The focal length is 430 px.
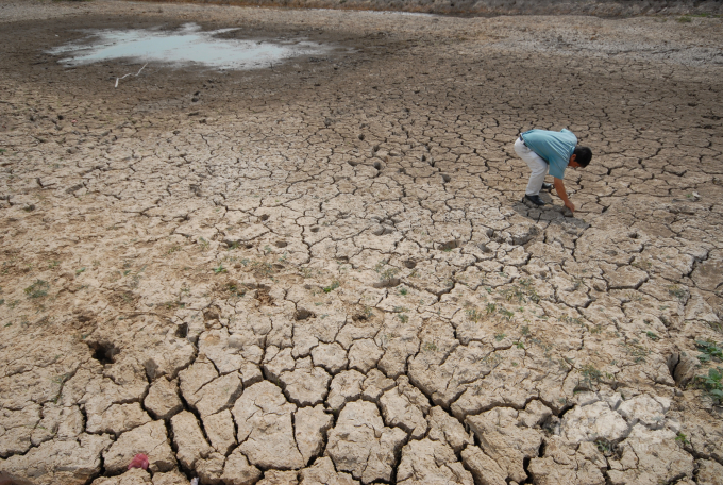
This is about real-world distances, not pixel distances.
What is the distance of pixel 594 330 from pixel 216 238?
270 centimetres

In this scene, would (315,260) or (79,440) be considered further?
(315,260)

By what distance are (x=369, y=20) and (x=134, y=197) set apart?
965 centimetres

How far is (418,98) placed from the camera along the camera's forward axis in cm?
621

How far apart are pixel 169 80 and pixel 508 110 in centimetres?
537

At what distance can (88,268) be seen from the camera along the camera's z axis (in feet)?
10.1

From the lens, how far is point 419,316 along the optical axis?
2678 millimetres

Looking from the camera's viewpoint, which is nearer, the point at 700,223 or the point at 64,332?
the point at 64,332

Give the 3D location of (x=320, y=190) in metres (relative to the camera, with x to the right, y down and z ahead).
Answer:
(-0.38, -0.48, 4.04)

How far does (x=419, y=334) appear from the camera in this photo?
256 centimetres

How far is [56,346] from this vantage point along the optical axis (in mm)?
2475

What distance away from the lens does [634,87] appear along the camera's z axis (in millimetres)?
6250

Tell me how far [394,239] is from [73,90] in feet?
19.9

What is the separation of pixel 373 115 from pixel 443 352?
3.96m

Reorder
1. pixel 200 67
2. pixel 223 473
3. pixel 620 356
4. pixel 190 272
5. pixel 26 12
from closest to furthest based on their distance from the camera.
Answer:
pixel 223 473 → pixel 620 356 → pixel 190 272 → pixel 200 67 → pixel 26 12

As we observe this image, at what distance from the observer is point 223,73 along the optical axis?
7.43m

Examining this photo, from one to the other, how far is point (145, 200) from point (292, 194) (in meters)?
1.31

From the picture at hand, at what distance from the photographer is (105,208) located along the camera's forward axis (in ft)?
12.3

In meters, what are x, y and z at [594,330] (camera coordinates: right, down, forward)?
(1.37, 0.52, 2.55)

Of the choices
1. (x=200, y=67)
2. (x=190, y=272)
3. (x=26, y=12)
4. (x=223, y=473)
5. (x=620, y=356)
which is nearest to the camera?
(x=223, y=473)

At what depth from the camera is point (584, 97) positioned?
6.00m

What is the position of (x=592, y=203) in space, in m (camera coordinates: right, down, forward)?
(2.02, -0.34, 3.79)

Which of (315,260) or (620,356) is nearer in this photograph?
(620,356)
